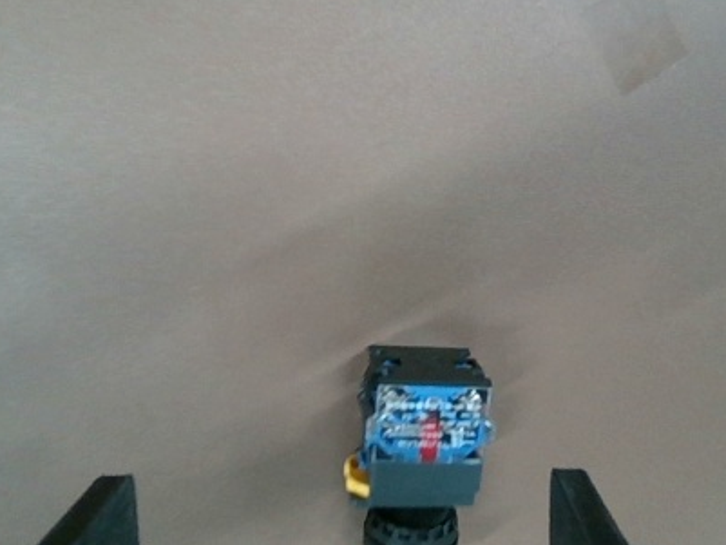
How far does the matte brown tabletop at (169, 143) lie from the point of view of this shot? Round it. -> approx. 20 centimetres
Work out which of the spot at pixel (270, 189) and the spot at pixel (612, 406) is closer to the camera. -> the spot at pixel (270, 189)
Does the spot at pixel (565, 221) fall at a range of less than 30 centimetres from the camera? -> yes
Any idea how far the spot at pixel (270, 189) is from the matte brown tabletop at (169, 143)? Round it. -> approx. 3 centimetres
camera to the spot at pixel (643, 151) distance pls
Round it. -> approx. 21 centimetres
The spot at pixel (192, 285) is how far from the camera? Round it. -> approx. 21 centimetres
